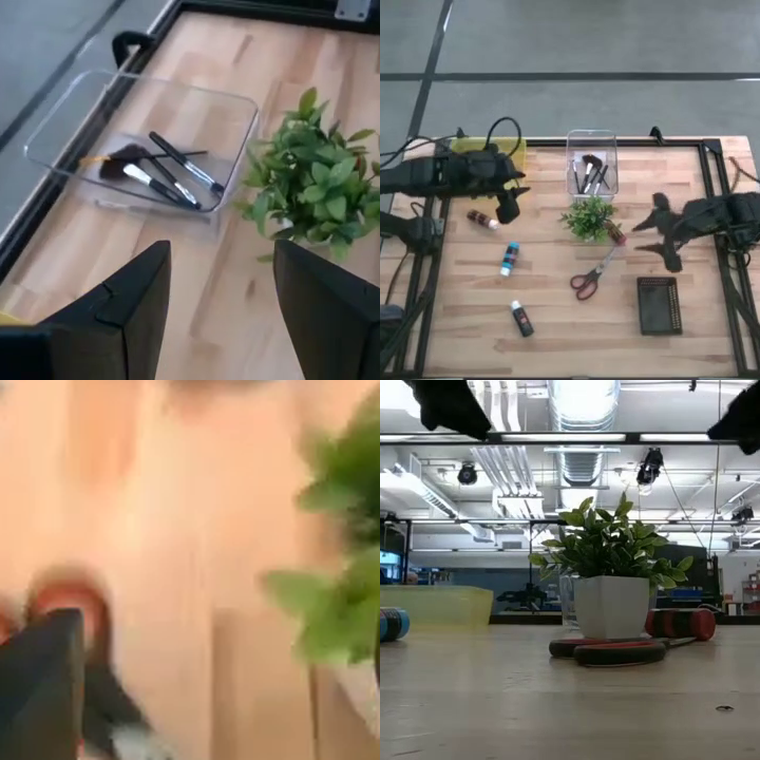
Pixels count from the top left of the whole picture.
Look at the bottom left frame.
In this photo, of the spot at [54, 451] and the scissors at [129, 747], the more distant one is the spot at [54, 451].
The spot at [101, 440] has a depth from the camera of 17.3 in.
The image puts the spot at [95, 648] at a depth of 14.0 in.
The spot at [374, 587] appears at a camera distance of 9.6 in.
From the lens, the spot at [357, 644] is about 9.5 in away.
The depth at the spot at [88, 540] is 15.5 in.
